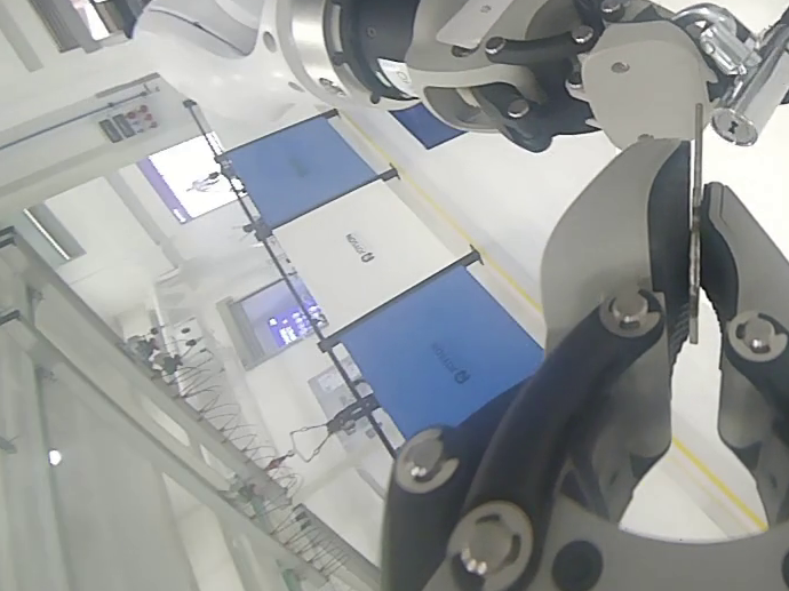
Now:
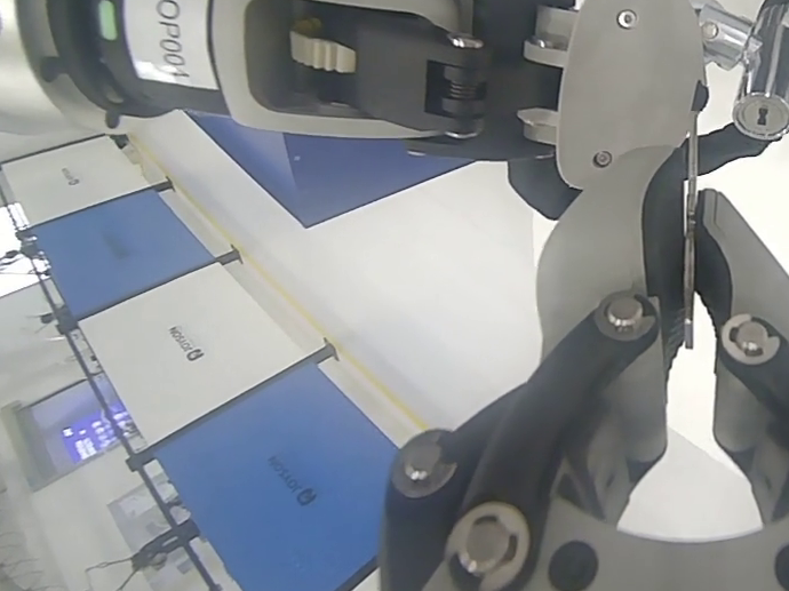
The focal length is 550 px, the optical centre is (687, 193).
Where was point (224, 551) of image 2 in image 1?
[399, 421]
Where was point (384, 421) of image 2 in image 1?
[523, 317]
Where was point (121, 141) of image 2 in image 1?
hidden
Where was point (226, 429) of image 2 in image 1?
[396, 319]
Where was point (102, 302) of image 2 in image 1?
[290, 214]
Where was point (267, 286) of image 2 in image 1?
[421, 199]
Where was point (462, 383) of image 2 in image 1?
hidden
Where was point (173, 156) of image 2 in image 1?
hidden
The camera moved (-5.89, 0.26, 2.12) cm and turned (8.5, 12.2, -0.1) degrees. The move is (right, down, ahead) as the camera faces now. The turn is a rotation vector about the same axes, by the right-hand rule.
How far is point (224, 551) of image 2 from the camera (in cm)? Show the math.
Match in image 1: (399, 421)
Lens distortion: too large to triangulate
Depth: about 249.8 cm
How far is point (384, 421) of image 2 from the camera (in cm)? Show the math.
Match in image 1: (523, 317)
Lens distortion: too large to triangulate
Depth: about 329.3 cm
